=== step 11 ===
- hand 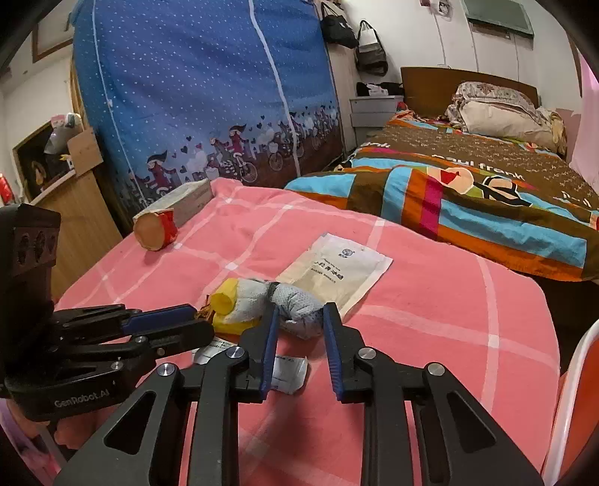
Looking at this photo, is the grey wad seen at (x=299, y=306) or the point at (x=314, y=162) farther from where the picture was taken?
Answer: The point at (x=314, y=162)
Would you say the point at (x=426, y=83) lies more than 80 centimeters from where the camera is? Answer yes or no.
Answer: Yes
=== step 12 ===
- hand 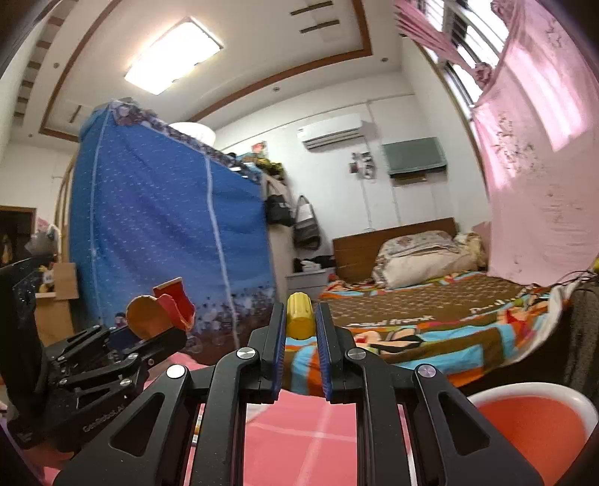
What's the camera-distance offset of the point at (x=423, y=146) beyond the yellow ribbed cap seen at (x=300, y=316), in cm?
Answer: 207.7 centimeters
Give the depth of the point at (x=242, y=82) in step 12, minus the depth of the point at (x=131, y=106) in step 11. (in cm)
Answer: 206.5 centimeters
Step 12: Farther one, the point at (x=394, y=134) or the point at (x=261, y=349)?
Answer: The point at (x=394, y=134)
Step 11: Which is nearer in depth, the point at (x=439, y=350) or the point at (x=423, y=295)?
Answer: The point at (x=439, y=350)
